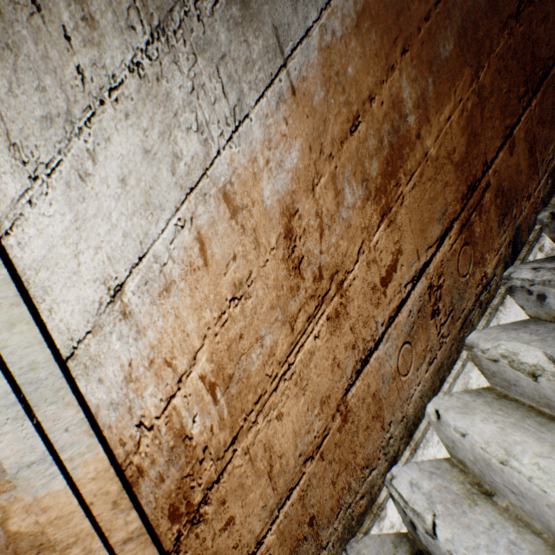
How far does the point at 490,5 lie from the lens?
3.24 feet

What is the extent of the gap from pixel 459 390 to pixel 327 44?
129 centimetres

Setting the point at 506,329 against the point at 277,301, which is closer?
the point at 277,301

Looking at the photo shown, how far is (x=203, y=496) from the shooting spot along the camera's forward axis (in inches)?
33.5

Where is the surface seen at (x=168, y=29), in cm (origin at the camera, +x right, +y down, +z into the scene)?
(-27, -63, 70)

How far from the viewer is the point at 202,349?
2.64 feet

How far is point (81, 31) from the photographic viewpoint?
643 mm

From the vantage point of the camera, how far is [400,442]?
107cm

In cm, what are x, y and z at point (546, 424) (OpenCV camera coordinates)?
(83, 45, 86)

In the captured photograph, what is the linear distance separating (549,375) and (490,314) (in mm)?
308

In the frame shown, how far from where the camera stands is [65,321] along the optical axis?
2.28 ft

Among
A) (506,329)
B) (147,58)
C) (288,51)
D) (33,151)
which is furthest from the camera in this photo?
(506,329)

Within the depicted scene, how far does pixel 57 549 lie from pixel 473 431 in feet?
4.02

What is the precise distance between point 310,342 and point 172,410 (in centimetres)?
46

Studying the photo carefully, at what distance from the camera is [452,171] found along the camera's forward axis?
1012mm

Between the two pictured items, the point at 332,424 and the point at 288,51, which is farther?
the point at 332,424

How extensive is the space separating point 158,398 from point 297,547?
0.75 meters

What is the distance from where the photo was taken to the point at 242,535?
0.90 meters

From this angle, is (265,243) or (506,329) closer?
(265,243)

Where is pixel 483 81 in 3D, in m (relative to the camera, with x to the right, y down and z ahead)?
(0.75, -0.71, 1.01)

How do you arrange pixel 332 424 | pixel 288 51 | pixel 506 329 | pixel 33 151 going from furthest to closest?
pixel 506 329 → pixel 332 424 → pixel 288 51 → pixel 33 151

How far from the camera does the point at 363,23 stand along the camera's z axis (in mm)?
853

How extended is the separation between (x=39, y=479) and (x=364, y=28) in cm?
151
